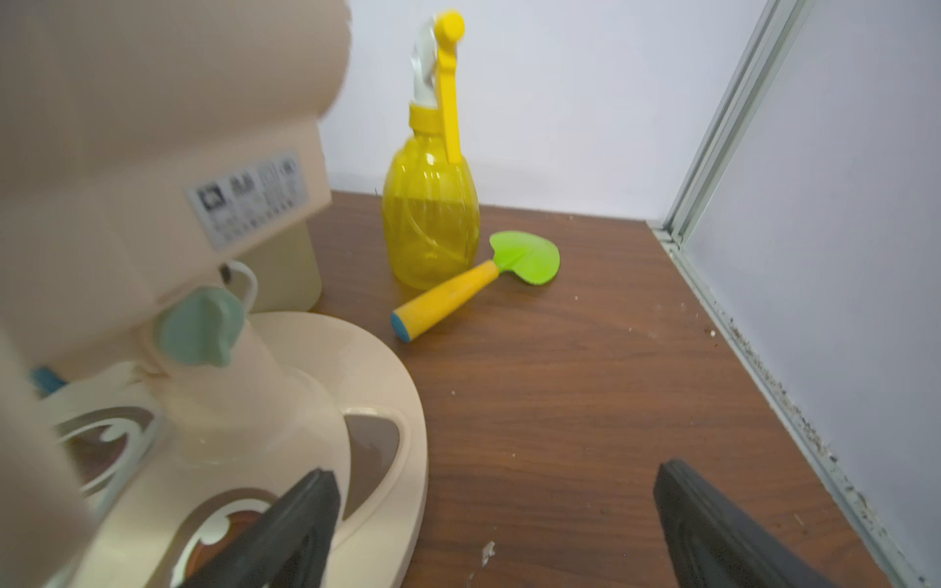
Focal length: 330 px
Test item: indicate whether the yellow spray bottle at pixel (430, 224) is located left or right of the gripper.
Left.
As viewed from the wrist camera, by how much is the yellow spray bottle at pixel (430, 224) above or below the gripper's line in millimetres?
Up 15 mm.
What forward advance puts the fingertips level with the yellow spray bottle at pixel (430, 224) in millimetres?
207 mm.
